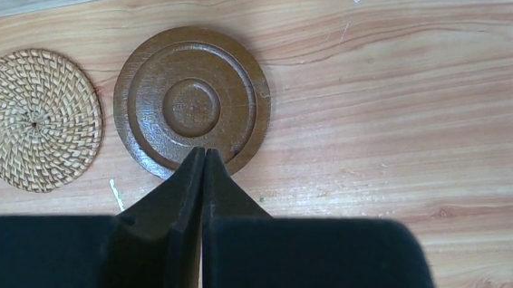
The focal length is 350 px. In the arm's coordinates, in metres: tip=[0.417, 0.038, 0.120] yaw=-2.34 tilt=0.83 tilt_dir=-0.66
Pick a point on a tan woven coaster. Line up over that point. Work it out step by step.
Tan woven coaster: at (34, 110)
Spot straight below the gripper: (227, 134)
Gap right in the image ≈ -0.144 m
Gap up in the image ≈ 0.015 m
Image right, in the arm's axes = (cos(yaw), sin(yaw)) = (cos(-2.34), sin(-2.34)) = (-0.696, -0.718)
Image up, in the arm's axes = (-sin(yaw), cos(yaw)) = (0.718, -0.696)
Move = gap right · image right + gap up · image up = -0.144 · (-0.696, -0.718) + 0.015 · (0.718, -0.696) = (0.111, 0.093) m
Goal = tip + move = (0.417, 0.038) + (0.111, 0.093) = (0.528, 0.131) m
Distance to move = √(0.111² + 0.093²) = 0.145 m
Lined up before moving (within 0.02 m)? 0.145 ≥ 0.02, so no
